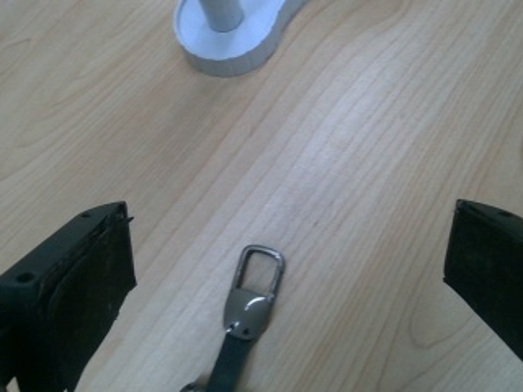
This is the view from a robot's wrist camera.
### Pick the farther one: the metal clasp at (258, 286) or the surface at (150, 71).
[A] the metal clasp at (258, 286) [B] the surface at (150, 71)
[B]

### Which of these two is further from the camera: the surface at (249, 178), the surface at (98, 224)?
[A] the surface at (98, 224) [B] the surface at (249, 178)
[B]

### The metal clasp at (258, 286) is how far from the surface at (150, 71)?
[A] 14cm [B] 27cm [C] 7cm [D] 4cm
[A]

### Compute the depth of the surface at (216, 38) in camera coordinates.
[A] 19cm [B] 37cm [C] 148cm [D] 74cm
[A]

